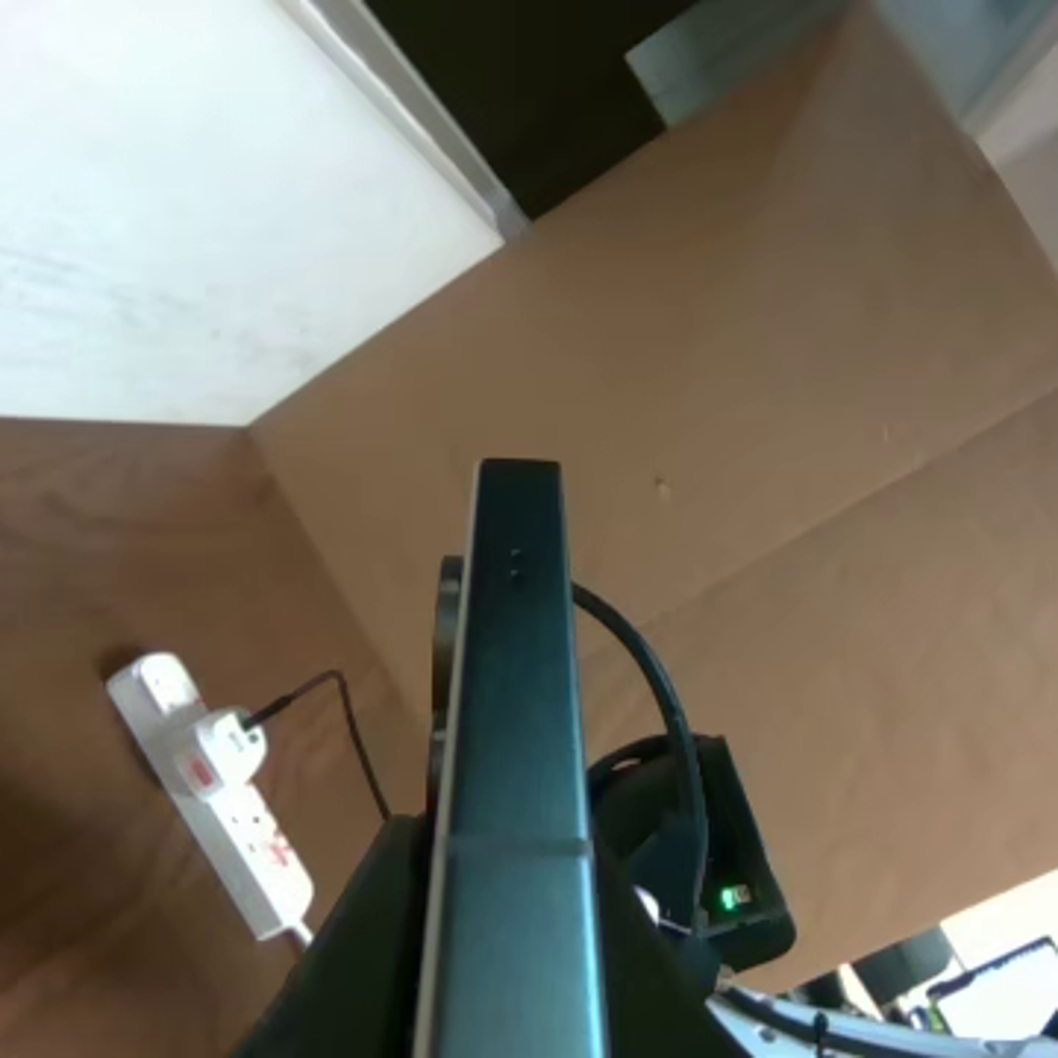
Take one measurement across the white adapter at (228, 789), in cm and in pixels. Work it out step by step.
Actual span ≈ 20.7 cm
Opposite edges: (149, 653), (302, 914)
Span in pixels = √((302 − 149)² + (914 − 653)²) = 303 px
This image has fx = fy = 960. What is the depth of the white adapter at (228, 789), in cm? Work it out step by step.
Depth = focal length × actual span / span in pixels = 960 × 20.7 / 303 = 65.6 cm
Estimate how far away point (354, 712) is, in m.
0.942
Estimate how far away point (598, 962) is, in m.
0.065
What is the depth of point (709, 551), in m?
0.950
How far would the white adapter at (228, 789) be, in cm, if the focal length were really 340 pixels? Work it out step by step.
Depth = focal length × actual span / span in pixels = 340 × 20.7 / 303 = 23.2 cm
